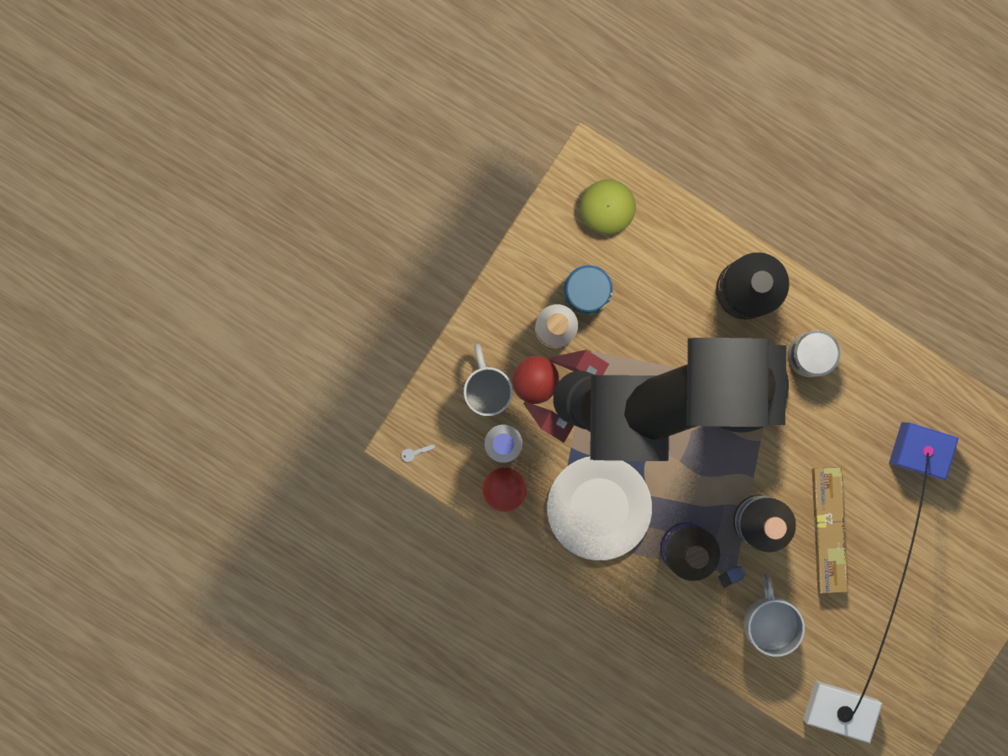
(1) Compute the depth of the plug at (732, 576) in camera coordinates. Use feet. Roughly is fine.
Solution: 16 feet.
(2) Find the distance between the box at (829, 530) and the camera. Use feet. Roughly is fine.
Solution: 16 feet.
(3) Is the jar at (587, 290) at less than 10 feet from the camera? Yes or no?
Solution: No.
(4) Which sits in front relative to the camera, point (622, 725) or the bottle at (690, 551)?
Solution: The bottle at (690, 551).
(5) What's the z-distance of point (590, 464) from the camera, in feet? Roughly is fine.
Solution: 16 feet.
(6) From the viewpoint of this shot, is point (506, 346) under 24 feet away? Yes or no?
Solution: Yes.
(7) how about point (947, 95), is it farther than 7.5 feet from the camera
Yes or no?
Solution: Yes.
